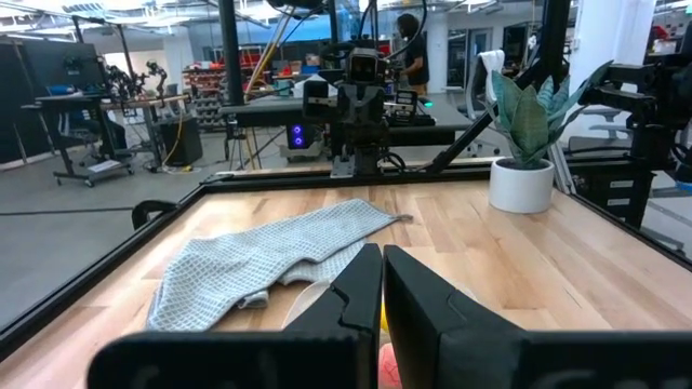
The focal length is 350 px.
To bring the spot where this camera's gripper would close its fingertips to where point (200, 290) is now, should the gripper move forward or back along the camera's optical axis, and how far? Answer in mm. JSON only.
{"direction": "forward", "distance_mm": 306}

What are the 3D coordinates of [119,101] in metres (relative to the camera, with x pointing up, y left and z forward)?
(1.004, 2.381, 3.595)

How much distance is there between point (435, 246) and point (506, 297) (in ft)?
0.455

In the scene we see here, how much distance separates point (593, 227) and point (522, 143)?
0.170 metres

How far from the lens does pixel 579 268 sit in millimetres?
434

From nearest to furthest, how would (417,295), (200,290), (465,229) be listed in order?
(417,295)
(200,290)
(465,229)

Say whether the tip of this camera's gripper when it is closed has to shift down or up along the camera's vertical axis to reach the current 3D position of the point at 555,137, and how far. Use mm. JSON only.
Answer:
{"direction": "up", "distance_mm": 119}

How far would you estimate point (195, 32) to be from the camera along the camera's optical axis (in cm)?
447.7

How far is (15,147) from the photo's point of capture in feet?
12.629

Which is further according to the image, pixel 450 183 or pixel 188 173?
pixel 188 173

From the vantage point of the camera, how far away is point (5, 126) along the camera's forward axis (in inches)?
147.18

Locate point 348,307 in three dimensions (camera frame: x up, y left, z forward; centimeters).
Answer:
(-2.1, 0.0, 6.6)

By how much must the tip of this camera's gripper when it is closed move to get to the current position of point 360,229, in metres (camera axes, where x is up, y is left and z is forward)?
(-0.032, -0.008, 0.457)

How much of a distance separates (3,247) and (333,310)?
10.712 ft

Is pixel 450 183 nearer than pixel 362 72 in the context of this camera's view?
No

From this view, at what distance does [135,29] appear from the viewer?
4.353 meters

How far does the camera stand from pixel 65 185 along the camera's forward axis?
3.618m

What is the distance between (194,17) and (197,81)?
0.808 metres

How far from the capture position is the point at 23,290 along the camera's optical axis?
1.858 m

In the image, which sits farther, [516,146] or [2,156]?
[2,156]

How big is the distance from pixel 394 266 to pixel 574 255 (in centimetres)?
47.8

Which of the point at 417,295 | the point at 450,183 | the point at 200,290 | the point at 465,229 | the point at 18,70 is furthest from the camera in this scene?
the point at 18,70

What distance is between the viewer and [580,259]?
454mm

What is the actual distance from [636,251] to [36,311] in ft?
2.406

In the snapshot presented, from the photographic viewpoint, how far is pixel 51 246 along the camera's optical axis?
91.28 inches

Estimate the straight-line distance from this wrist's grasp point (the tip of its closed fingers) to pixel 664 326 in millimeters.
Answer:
375

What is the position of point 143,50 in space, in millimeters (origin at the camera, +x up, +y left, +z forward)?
(1887, 2631, 4431)
